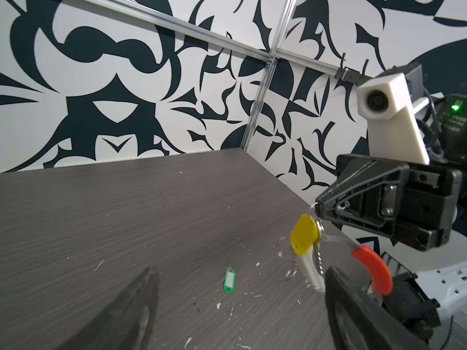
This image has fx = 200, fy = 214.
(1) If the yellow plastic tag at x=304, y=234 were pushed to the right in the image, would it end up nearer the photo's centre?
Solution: No.
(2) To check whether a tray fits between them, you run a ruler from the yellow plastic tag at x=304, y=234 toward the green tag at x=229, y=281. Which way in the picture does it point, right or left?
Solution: Left.
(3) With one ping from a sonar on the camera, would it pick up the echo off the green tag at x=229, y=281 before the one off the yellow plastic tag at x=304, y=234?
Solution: No.
